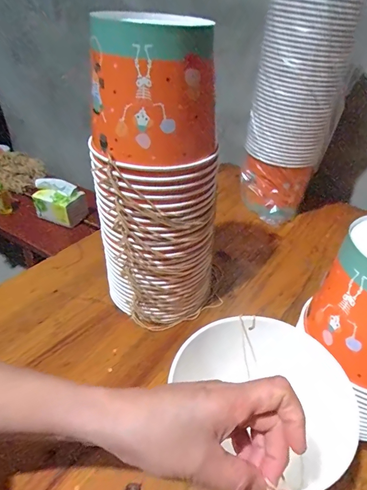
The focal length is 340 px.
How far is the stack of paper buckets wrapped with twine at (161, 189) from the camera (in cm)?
46.7
